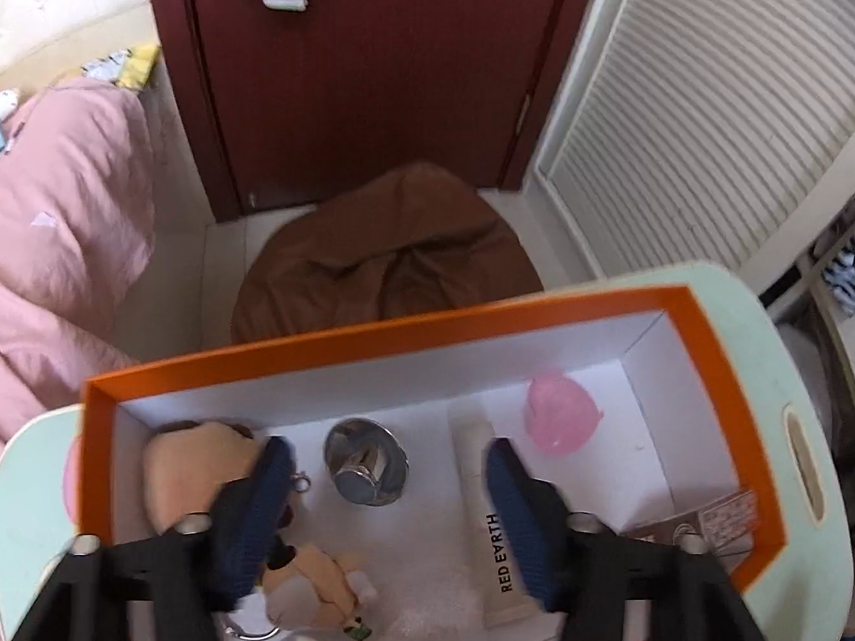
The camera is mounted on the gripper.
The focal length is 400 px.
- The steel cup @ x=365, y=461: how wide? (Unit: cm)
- About 2.7 cm
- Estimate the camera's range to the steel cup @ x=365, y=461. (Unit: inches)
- About 5.0 in
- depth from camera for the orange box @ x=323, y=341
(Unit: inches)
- About 4.7 in
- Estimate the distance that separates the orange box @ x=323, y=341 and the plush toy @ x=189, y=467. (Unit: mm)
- About 69 mm
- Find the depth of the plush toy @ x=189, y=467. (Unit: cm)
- About 12.5 cm
